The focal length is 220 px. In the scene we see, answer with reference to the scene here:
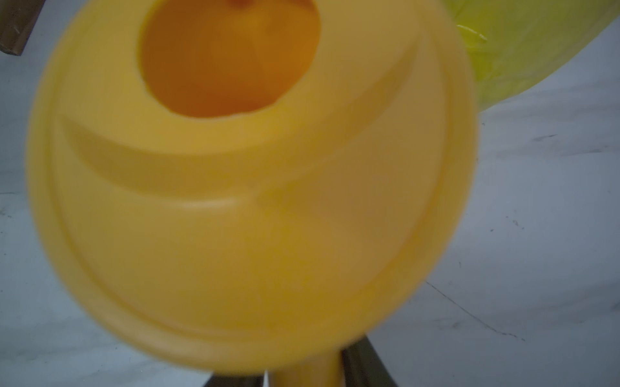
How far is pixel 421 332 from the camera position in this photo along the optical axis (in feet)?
0.462

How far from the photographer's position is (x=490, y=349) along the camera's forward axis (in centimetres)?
13.6

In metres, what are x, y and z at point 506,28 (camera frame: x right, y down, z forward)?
(0.091, -0.069, 0.096)

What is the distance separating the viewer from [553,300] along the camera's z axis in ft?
0.456

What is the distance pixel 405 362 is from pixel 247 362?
12.4cm

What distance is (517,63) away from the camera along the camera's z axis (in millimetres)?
110

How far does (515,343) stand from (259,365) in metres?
0.169

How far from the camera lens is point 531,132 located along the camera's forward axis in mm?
160

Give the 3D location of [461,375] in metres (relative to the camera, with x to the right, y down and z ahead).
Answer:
(0.100, 0.106, 0.135)

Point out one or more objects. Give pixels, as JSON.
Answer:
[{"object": "yellow watering can", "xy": [251, 201]}]

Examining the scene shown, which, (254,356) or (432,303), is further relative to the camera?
(432,303)

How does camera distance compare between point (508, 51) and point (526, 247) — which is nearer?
point (508, 51)

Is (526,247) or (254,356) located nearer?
(254,356)

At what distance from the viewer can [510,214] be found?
150 millimetres

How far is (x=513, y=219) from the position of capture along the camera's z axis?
15.0 cm

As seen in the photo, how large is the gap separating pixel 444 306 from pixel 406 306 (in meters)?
0.025

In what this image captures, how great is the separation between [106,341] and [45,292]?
0.062 m

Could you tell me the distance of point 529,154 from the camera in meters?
0.157
